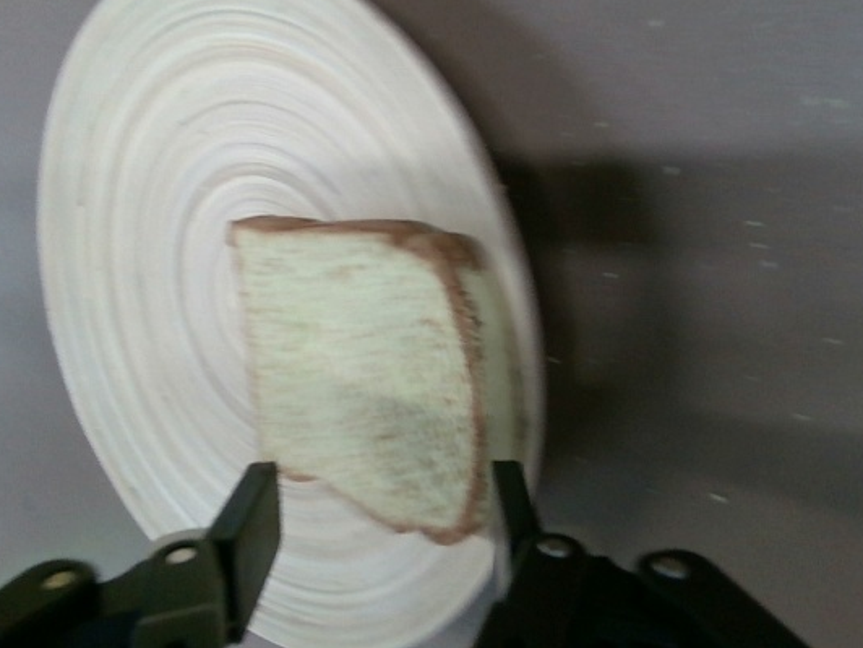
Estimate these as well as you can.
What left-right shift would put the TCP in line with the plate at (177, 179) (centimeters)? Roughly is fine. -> left: 11 centimeters
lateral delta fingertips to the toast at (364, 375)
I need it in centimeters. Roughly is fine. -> left: 1 centimeter
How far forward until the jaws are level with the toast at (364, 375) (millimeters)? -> 65 millimeters
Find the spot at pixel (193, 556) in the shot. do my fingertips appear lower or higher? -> higher
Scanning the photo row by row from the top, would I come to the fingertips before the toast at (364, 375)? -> no
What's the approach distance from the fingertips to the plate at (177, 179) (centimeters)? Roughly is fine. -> 15 centimeters
